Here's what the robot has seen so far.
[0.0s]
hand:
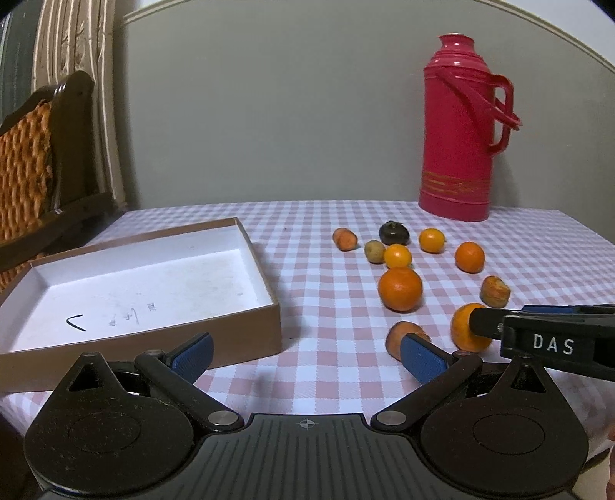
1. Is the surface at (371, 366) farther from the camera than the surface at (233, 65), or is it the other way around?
the surface at (233, 65)
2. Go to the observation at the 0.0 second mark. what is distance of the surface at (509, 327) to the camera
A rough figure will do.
11 cm
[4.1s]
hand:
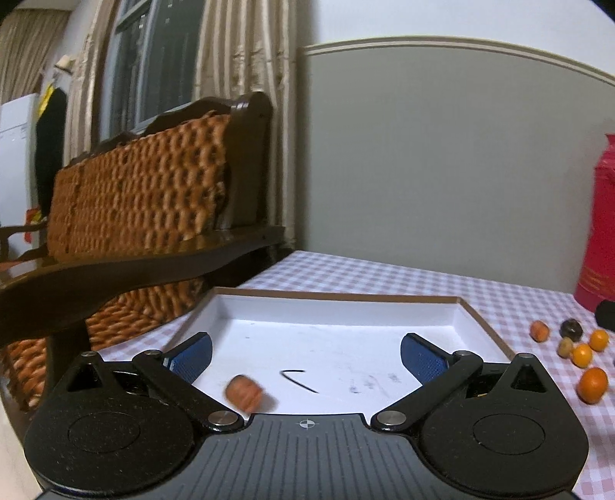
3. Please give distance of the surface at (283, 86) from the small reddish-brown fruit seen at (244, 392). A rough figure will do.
68 cm
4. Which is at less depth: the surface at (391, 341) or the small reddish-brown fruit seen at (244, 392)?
the small reddish-brown fruit seen at (244, 392)
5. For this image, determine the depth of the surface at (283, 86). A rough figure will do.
62 cm
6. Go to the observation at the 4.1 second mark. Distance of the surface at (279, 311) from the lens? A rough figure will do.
36 cm
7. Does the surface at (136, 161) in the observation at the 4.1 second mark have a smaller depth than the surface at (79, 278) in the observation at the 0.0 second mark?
no
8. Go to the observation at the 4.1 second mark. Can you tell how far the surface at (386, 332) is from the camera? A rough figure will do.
35 cm
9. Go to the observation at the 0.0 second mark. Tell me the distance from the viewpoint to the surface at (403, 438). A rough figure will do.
5 cm
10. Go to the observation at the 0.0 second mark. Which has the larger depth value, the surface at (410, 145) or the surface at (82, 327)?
the surface at (410, 145)
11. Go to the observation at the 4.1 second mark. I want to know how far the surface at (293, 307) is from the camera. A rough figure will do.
36 cm
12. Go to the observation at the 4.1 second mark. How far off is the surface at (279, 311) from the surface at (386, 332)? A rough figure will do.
14 cm
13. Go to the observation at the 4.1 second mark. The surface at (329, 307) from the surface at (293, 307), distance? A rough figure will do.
5 cm
